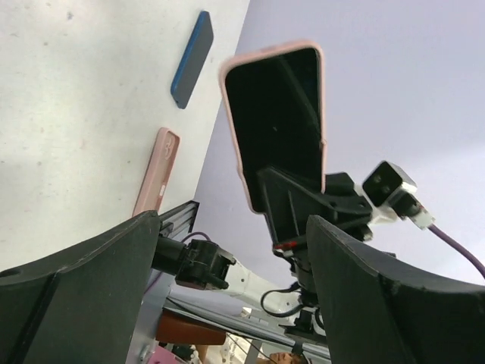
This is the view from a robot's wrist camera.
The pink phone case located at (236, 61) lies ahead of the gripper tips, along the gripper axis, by 104mm.
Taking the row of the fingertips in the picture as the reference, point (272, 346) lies below it.
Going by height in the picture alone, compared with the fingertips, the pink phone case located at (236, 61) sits higher.
